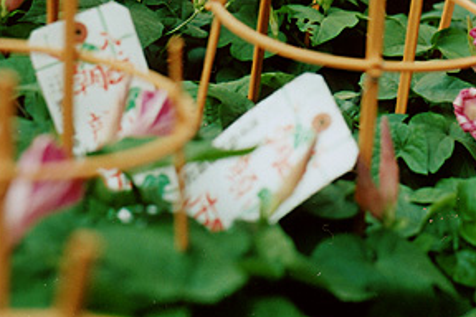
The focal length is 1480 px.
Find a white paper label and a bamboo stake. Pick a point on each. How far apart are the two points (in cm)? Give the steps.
White paper label: pixel (93, 78), depth ≈ 92.5 cm
Bamboo stake: pixel (179, 154), depth ≈ 84.2 cm
Difference across the image ≈ 7.2 cm
Depth difference = 92.5 - 84.2 = 8.3 cm
Distance = √(difference across the image² + depth difference²) = √(7.2² + 8.3²) = 11.0 cm
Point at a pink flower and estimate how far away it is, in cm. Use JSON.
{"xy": [385, 185], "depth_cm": 91.9}
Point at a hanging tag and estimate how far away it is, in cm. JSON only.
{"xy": [273, 160], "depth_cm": 91.5}
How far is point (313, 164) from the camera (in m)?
0.907
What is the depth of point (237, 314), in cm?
82.5
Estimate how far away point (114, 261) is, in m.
0.785
